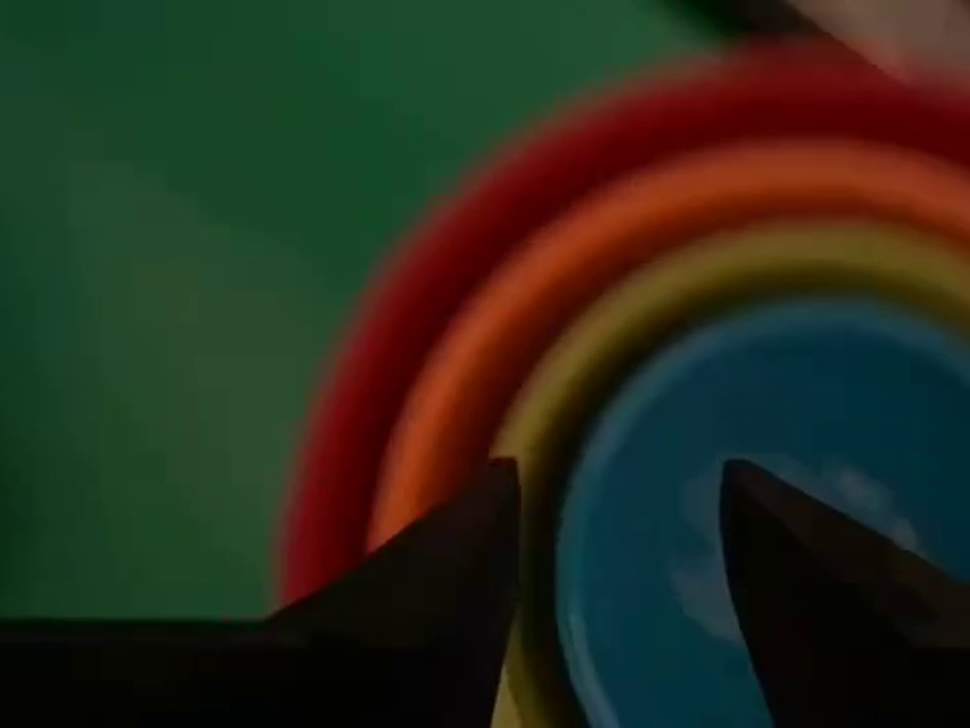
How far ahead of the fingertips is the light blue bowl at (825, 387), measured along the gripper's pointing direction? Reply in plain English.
8.6 cm from the fingertips.
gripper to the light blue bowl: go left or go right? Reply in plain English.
Right for the light blue bowl.
